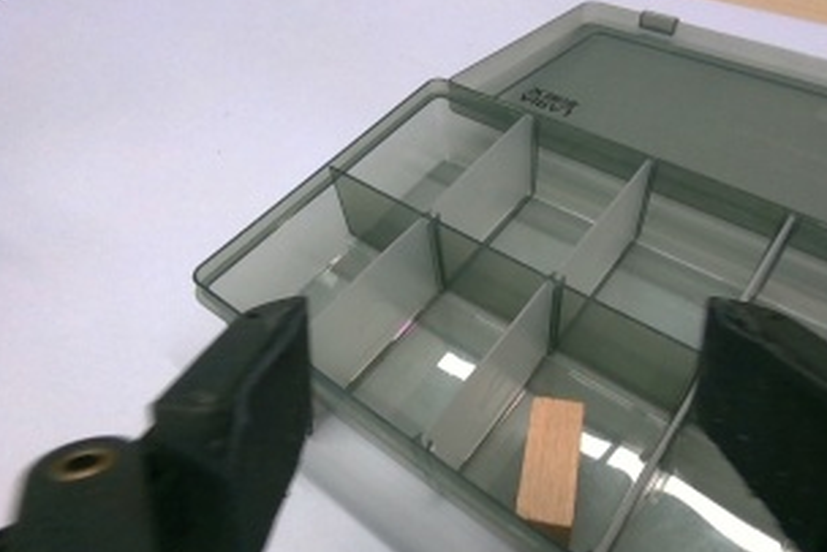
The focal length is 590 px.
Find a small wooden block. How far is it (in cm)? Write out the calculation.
Pixel: (550, 466)
Opposite edges: (522, 463), (577, 469)
Apparent span = √((577 - 522)² + (469 - 463)²) = 55 px
Actual span ≈ 1.4 cm
Distance from the camera = focal length × actual span / apparent span = 590 × 1.4 / 55 = 15.0 cm
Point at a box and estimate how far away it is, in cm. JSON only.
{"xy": [287, 229], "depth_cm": 21.1}
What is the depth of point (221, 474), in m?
0.06
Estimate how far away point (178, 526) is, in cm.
6.6
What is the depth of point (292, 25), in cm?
36.4
